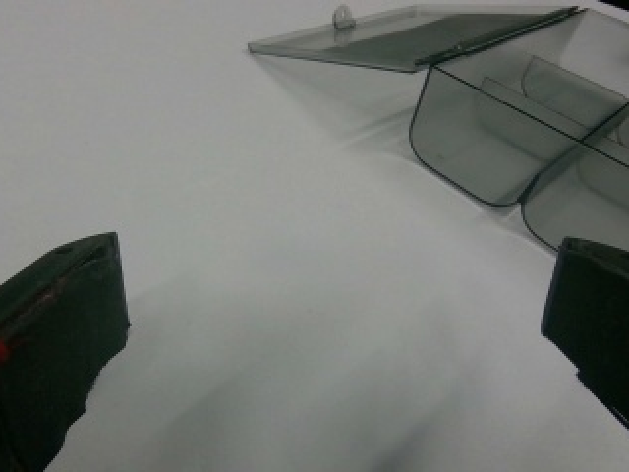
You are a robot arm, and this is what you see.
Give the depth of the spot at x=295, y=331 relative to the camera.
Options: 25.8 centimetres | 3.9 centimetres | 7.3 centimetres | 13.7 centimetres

13.7 centimetres

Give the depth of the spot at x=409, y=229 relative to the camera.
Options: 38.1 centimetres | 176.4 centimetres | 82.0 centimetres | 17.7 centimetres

17.7 centimetres

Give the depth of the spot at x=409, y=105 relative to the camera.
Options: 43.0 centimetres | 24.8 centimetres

24.8 centimetres

